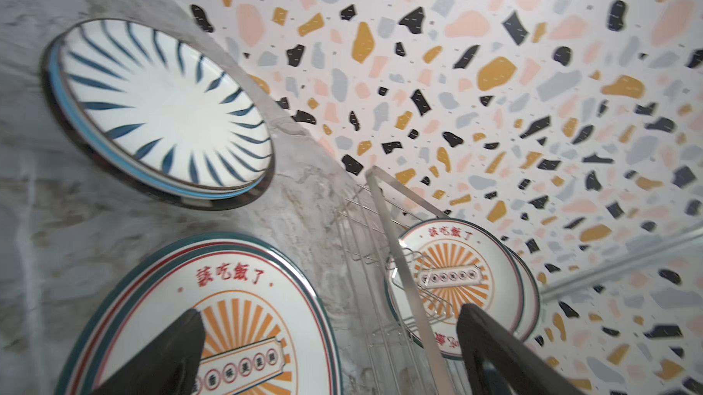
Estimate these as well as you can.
Relative to the plate @ [220, 273], the dish rack @ [410, 367] in camera depth is farther.
direction to move the dish rack @ [410, 367] to reach the plate @ [220, 273], left or right: left
The answer for where the plate @ [220, 273] is vertically in the image relative to the dish rack @ [410, 367] is up.
